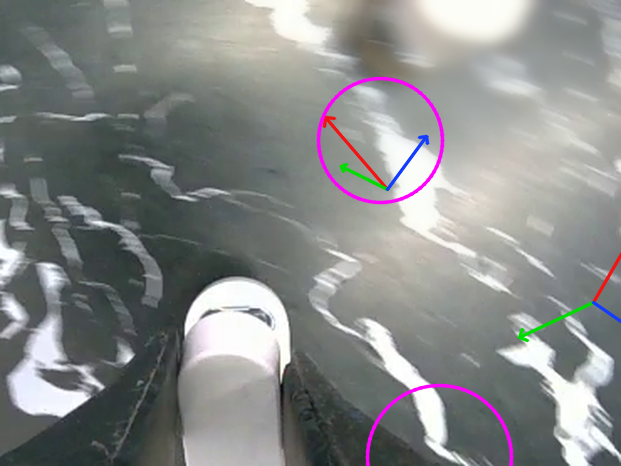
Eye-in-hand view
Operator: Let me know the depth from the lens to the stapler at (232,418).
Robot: about 136 mm
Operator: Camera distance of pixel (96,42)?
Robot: about 178 mm
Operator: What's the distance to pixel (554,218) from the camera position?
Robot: about 207 mm
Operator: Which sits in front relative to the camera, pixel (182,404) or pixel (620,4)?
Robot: pixel (182,404)
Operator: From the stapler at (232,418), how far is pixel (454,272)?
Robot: about 96 mm
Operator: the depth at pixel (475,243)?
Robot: about 205 mm
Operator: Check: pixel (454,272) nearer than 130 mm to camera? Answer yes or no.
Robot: no
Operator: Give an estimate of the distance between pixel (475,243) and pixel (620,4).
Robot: about 77 mm
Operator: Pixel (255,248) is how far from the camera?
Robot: about 195 mm
